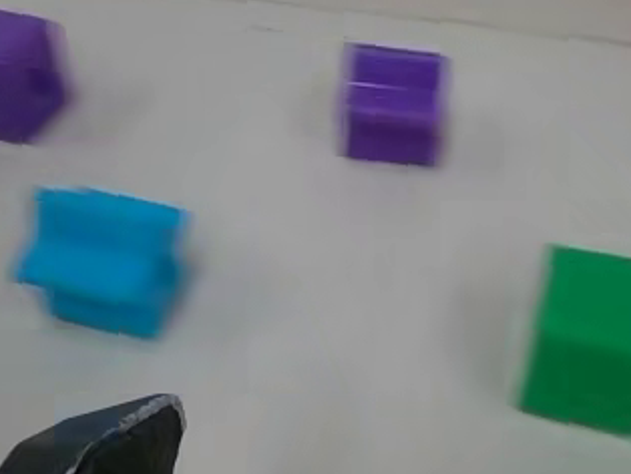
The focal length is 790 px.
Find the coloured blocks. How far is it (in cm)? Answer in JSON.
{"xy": [601, 336], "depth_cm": 15.9}
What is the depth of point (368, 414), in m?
0.180
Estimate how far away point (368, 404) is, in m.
0.182
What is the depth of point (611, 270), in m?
0.172
